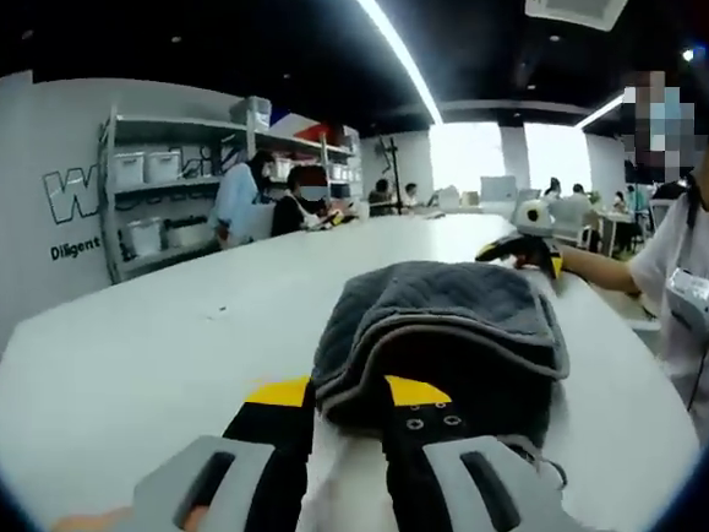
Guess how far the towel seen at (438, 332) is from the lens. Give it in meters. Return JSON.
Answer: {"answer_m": 0.13}
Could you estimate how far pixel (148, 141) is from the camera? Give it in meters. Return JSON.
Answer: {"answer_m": 1.74}
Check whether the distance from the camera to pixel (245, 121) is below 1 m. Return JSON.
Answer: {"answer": false}
